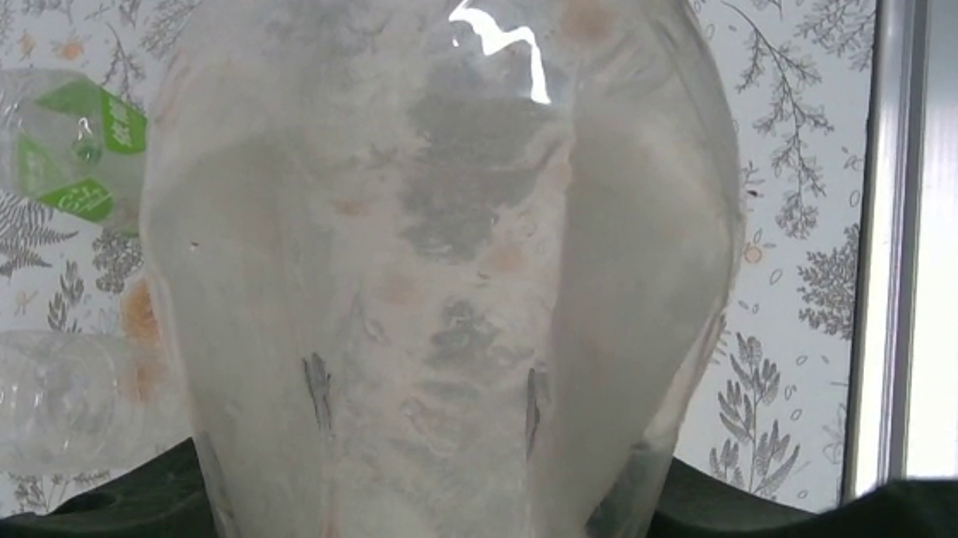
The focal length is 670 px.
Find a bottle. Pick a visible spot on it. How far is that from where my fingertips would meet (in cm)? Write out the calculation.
Where the fingertips would meet: at (424, 379), depth ≈ 14.9 cm
Bottle: at (53, 137), depth ≈ 31.1 cm
Ahead = object depth - fingertip depth = 31.1 - 14.9 = 16.2 cm
Right of the fingertips ≈ -17.2 cm
Down from the fingertips ≈ -9.2 cm
Total distance = √(ahead² + right² + down²) = √(16.2² + (-17.2)² + (-9.2)²) = 25.4 cm
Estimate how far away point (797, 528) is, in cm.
4.1
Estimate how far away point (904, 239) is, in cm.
30.2
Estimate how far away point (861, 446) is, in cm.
29.2
